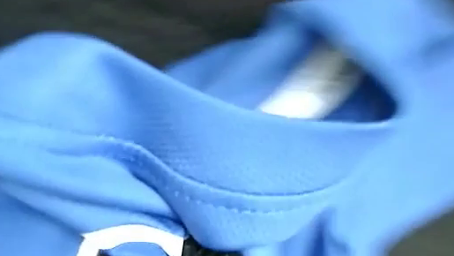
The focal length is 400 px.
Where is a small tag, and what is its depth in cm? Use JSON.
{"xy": [309, 99], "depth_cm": 11.8}
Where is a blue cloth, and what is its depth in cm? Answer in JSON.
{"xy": [65, 140], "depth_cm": 10.6}
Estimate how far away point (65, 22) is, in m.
0.113
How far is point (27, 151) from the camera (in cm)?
10.5
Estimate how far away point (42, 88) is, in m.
0.102
